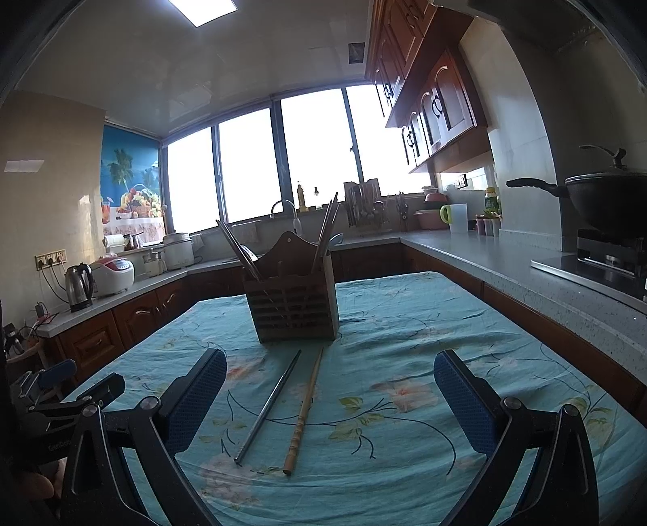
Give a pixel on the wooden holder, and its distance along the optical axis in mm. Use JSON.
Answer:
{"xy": [293, 306], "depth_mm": 402}

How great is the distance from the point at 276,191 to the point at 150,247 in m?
1.211

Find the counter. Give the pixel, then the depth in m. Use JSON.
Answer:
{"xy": [465, 259], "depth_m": 0.577}

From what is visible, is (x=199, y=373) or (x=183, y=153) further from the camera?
(x=183, y=153)

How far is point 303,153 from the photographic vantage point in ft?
6.595

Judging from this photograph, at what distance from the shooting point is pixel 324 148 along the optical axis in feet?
6.514

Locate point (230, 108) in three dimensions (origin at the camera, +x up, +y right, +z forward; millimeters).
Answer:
(1672, -971, 1910)

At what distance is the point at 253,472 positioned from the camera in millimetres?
157

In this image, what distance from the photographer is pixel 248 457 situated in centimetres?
17.4

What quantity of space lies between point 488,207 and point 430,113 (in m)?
0.607

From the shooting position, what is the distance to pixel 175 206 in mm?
2179

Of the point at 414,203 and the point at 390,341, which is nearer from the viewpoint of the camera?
the point at 390,341

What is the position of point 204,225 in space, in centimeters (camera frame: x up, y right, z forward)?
(50.7, -121.6, 219.5)

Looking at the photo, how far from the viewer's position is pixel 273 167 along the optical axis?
2.056 m

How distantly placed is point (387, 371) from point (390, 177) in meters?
2.009

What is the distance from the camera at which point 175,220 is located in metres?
2.208

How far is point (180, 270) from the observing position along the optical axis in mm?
1621

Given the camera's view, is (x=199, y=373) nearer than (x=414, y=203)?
Yes

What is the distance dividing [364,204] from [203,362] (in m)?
1.733
